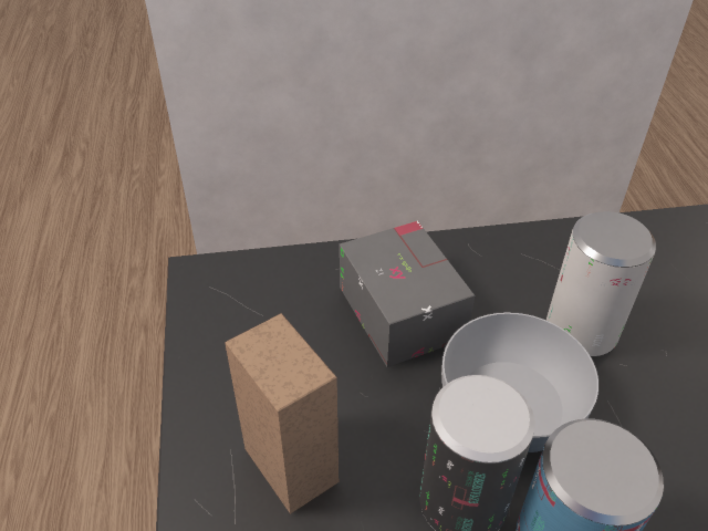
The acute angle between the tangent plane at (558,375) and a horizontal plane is 51 deg.
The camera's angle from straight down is 45 deg.
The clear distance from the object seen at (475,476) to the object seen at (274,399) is 6.3 centimeters.
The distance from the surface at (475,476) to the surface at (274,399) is 13.5 centimeters.
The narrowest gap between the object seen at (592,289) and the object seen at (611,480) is 13.9 centimeters.
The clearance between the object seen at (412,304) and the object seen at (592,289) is 7.5 centimeters.
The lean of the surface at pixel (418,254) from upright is 90 deg.
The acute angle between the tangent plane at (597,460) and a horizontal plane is 0 deg.
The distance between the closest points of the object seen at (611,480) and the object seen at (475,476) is 0.9 centimeters.
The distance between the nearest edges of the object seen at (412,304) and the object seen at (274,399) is 9.8 centimeters.
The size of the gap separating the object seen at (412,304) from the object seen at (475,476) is 10.6 centimeters.
